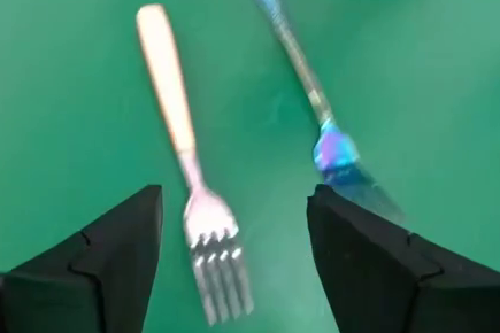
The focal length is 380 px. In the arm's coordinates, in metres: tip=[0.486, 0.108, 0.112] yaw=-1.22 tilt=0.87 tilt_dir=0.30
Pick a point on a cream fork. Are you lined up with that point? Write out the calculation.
Cream fork: pixel (209, 222)
Spot straight below the gripper: (206, 270)
Error right in the picture ≈ 0.001 m
Error up in the picture ≈ 0.025 m
Picture right, in the arm's axes = (cos(yaw), sin(yaw)) = (cos(-1.22), sin(-1.22)) = (0.344, -0.939)
Picture up, in the arm's axes = (-sin(yaw), cos(yaw)) = (0.939, 0.344)
Move = error right × picture right + error up × picture up = 0.001 × (0.344, -0.939) + 0.025 × (0.939, 0.344) = (0.024, 0.008) m
Target = tip + move = (0.486, 0.108) + (0.024, 0.008) = (0.510, 0.116) m
Distance to move = √(0.024² + 0.008²) = 0.025 m
Lined up (within 0.02 m)? 0.025 ≥ 0.02, so no
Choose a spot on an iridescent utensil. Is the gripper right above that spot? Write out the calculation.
Iridescent utensil: pixel (347, 177)
Spot straight below the gripper: (206, 270)
Error right in the picture ≈ 0.090 m
Error up in the picture ≈ 0.057 m
Picture right, in the arm's axes = (cos(yaw), sin(yaw)) = (cos(-1.22), sin(-1.22)) = (0.344, -0.939)
Picture up, in the arm's axes = (-sin(yaw), cos(yaw)) = (0.939, 0.344)
Move = error right × picture right + error up × picture up = 0.090 × (0.344, -0.939) + 0.057 × (0.939, 0.344) = (0.084, -0.065) m
Target = tip + move = (0.486, 0.108) + (0.084, -0.065) = (0.570, 0.043) m
Distance to move = √(0.084² + (-0.065)²) = 0.106 m
Lined up (within 0.02 m)? 0.106 ≥ 0.02, so no
